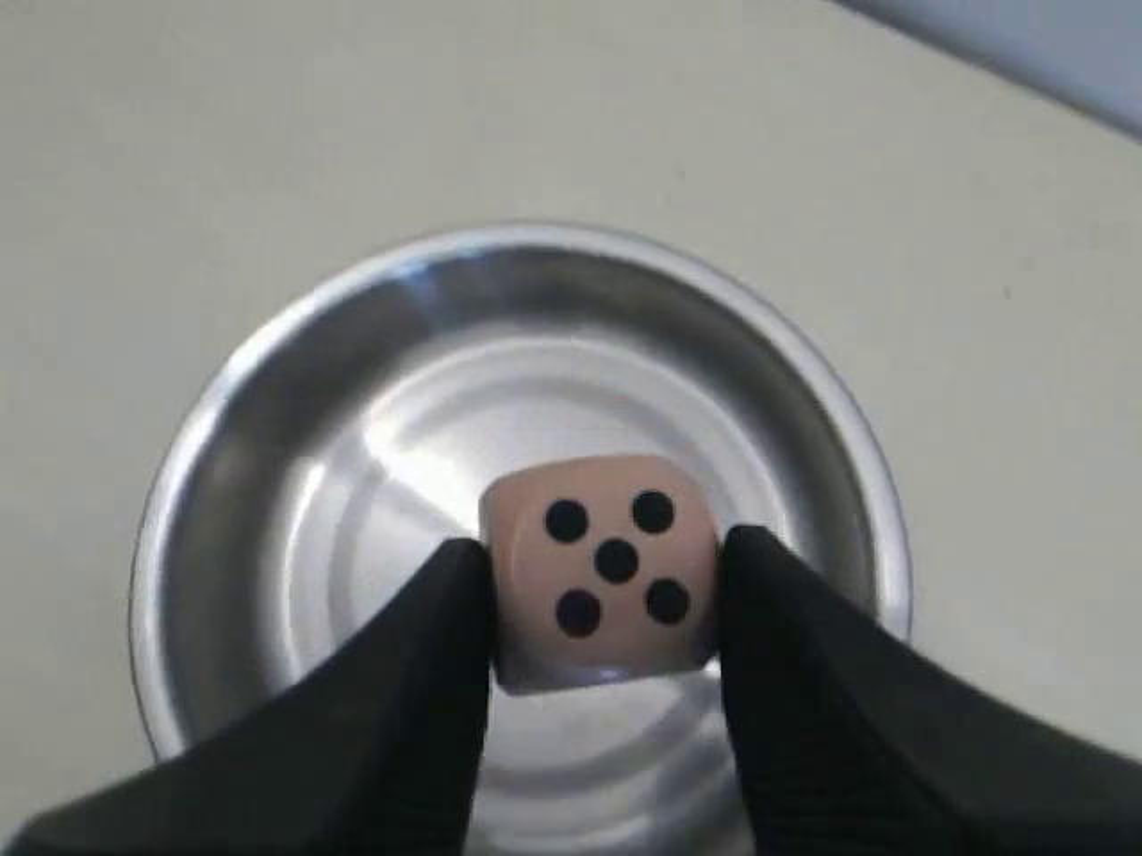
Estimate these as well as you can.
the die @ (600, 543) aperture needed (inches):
1
